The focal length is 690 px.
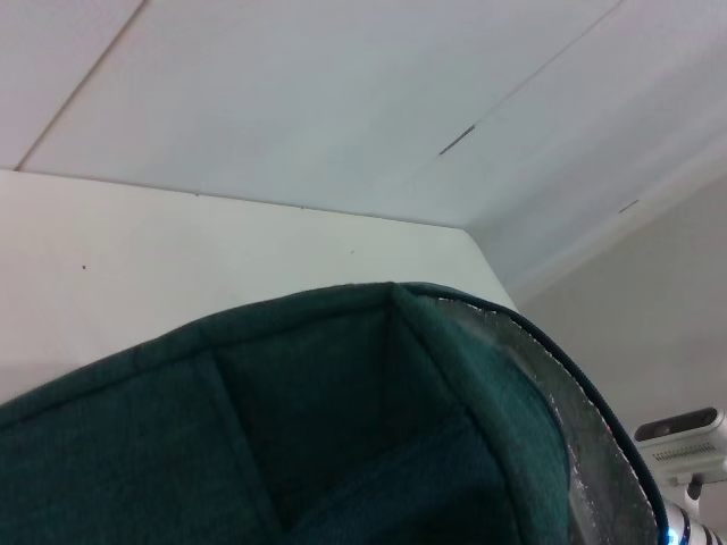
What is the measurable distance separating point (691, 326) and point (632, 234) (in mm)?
247

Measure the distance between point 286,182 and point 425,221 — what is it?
296mm

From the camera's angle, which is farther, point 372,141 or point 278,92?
point 372,141

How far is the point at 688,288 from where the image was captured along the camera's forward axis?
1595 mm

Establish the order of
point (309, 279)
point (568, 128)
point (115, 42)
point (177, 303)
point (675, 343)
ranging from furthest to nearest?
1. point (675, 343)
2. point (568, 128)
3. point (309, 279)
4. point (177, 303)
5. point (115, 42)

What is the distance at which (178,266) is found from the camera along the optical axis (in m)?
0.466

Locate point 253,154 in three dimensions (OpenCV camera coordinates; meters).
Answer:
(-0.077, -0.091, 0.520)

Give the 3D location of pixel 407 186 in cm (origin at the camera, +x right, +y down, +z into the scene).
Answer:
(5.3, -9.3, 71.7)

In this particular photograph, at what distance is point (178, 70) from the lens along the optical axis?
40.3cm

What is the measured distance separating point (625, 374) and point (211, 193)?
4.580ft

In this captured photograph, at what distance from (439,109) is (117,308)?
12.94 inches

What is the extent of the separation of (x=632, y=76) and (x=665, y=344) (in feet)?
3.435

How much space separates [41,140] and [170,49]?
91mm

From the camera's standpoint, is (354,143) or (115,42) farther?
(354,143)

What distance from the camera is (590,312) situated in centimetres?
170.5

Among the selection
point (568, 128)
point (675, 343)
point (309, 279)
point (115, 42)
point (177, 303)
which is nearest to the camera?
point (115, 42)

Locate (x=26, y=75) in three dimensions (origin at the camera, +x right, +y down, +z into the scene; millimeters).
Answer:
(-166, -101, 352)

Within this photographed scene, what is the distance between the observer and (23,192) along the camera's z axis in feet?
1.324

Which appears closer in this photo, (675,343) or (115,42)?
(115,42)

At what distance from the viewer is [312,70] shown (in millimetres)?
463

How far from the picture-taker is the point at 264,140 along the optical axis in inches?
20.04

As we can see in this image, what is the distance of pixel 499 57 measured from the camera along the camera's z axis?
22.40 inches

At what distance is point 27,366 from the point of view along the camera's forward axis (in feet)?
1.115
